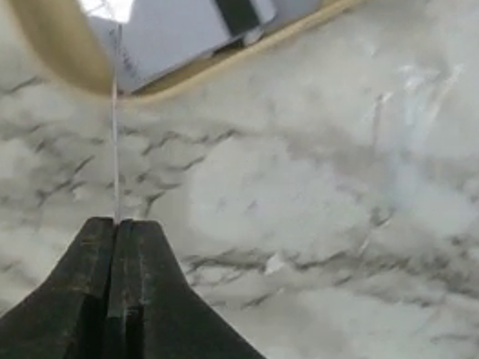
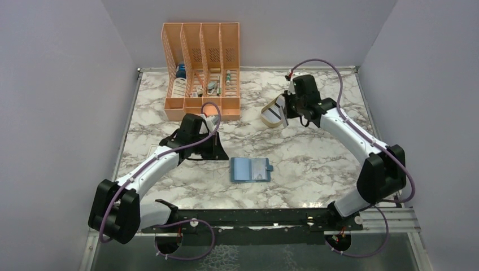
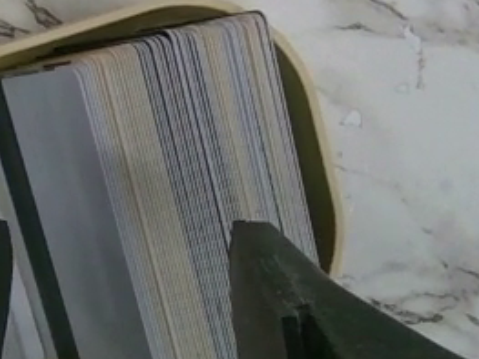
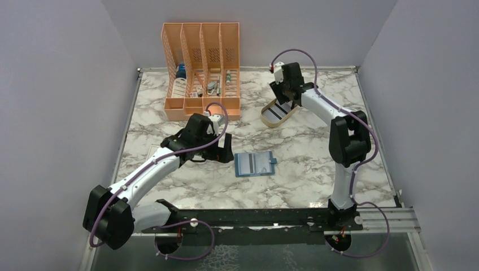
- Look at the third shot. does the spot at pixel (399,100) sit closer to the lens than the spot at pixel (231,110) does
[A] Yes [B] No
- [B]
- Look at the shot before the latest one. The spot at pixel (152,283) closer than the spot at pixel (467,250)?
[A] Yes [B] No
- [A]
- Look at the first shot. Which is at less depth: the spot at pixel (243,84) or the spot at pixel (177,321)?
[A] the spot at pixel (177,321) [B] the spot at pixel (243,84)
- [A]
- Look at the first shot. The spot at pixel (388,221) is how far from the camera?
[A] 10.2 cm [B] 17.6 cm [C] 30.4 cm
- [C]
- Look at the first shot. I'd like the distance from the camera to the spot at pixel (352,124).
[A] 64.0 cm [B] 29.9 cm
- [B]
